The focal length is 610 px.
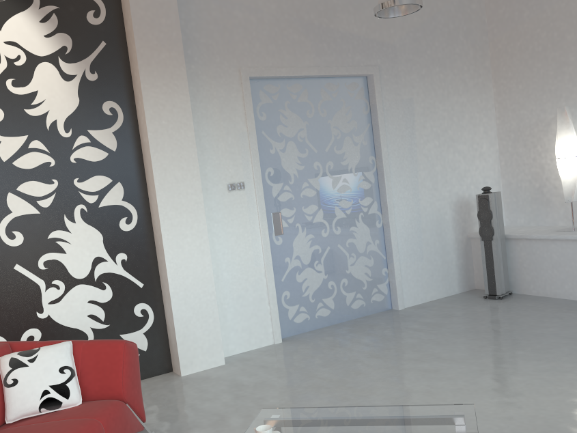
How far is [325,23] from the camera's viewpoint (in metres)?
5.98

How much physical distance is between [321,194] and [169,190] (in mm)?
1717

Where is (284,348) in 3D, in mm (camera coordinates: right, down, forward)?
(-37, 1192, 5433)

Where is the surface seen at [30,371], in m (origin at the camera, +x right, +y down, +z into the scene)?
(-1.43, 0.86, 3.32)

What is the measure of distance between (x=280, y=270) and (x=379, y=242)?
1.23 metres

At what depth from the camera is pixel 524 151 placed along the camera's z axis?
6921 millimetres

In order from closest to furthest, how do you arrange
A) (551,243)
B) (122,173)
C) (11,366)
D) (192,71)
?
1. (11,366)
2. (122,173)
3. (192,71)
4. (551,243)

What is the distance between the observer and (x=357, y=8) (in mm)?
6183

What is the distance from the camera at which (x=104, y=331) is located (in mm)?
4839

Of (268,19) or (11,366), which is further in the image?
(268,19)

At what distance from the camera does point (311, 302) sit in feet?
19.6

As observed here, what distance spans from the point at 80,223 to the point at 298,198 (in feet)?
6.88

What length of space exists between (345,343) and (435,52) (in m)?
3.42

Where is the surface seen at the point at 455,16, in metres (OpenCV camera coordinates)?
(1.87, -2.25, 6.88)

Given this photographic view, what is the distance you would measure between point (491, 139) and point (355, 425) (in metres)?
5.14

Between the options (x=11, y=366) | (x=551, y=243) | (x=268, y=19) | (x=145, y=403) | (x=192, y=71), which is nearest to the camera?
(x=11, y=366)

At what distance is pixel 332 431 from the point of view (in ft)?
9.30

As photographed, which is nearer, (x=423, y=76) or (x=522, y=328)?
(x=522, y=328)

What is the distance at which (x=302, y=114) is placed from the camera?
5.94 metres

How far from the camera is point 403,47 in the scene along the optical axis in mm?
6485

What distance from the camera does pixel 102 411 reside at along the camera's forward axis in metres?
3.19

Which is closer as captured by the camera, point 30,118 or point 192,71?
point 30,118

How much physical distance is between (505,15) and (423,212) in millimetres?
2447
